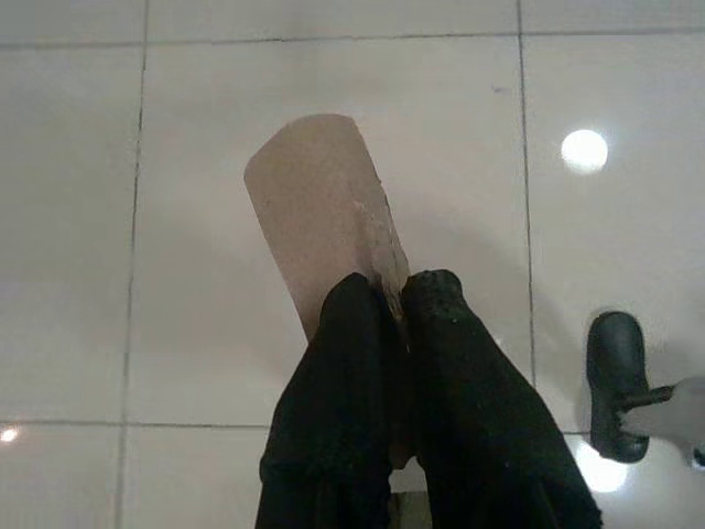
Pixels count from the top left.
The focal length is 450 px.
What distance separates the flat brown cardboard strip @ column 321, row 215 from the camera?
Roughly 11.1 centimetres.
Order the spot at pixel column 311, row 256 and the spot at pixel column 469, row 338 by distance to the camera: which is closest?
Pretty sure it's the spot at pixel column 469, row 338.
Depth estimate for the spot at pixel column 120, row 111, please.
Looks like 58.5 centimetres.
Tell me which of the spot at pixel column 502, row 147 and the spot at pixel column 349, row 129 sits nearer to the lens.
Looks like the spot at pixel column 349, row 129.
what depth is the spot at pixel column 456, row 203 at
The camera is 55.0 centimetres from the spot at pixel column 456, row 203.
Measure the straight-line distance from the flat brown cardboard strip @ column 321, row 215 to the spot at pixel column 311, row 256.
roughly 1.2 centimetres
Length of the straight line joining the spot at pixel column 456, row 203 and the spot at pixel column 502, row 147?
approx 9.3 centimetres
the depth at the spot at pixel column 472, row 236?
Roughly 54.6 centimetres.
